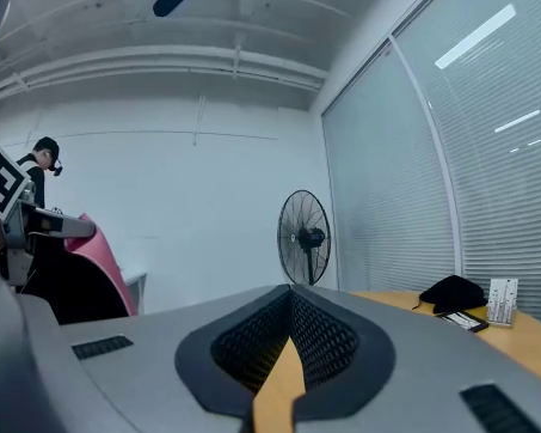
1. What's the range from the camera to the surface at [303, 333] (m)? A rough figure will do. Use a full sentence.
From the lens, the surface at [303, 333] is about 0.09 m away.
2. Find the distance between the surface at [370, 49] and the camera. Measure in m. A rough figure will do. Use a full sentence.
Relative to the camera, the surface at [370, 49] sits at a depth of 0.88 m.
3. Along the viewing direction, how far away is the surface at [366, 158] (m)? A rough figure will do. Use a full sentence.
As far as I can tell, the surface at [366, 158] is 1.13 m from the camera.
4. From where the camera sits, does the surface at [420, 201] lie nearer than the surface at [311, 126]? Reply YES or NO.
YES.
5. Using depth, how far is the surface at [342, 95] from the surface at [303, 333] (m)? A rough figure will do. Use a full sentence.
Taking depth into account, the surface at [342, 95] and the surface at [303, 333] are 1.79 m apart.
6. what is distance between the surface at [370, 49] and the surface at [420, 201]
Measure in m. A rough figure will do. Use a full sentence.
The segment joining the surface at [370, 49] and the surface at [420, 201] has a length of 1.18 m.
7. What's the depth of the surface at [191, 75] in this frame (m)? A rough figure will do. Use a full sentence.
The distance from the camera to the surface at [191, 75] is 1.71 m.
